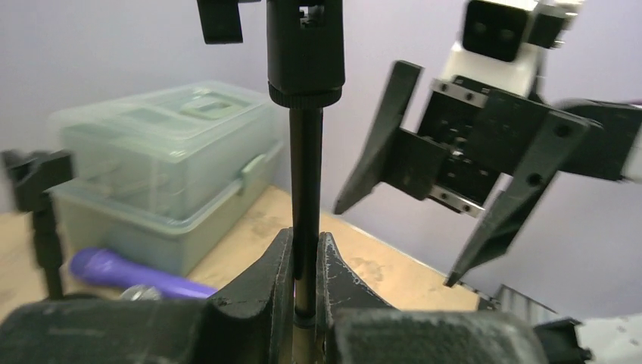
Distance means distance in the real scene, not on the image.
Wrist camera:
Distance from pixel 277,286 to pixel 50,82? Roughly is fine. 63 cm
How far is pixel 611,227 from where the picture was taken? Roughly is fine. 53 cm
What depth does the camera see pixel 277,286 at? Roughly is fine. 9 cm
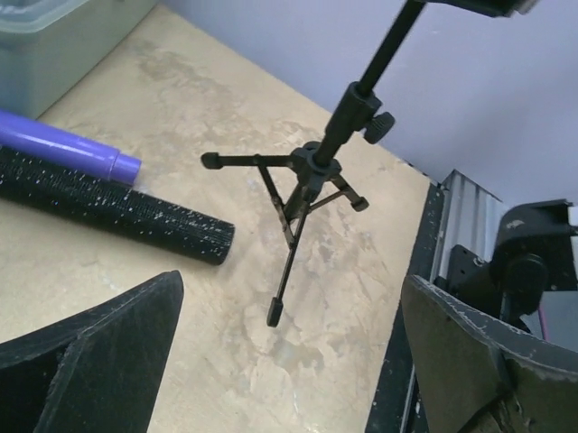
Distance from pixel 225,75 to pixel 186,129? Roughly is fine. 16 cm
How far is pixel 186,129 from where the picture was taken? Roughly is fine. 46 cm
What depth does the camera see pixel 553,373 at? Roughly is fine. 6 cm
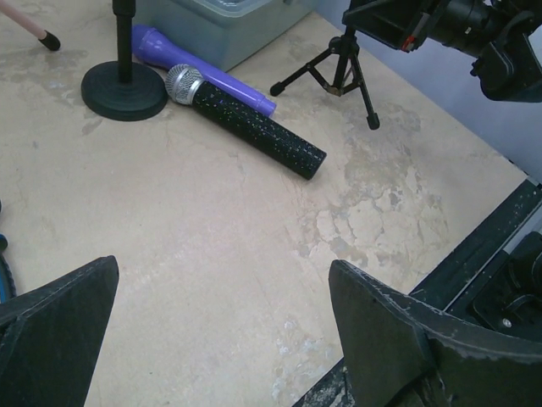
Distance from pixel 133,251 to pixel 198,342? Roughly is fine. 11 cm
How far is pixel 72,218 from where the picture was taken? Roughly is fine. 35 cm
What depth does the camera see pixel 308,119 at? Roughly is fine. 55 cm
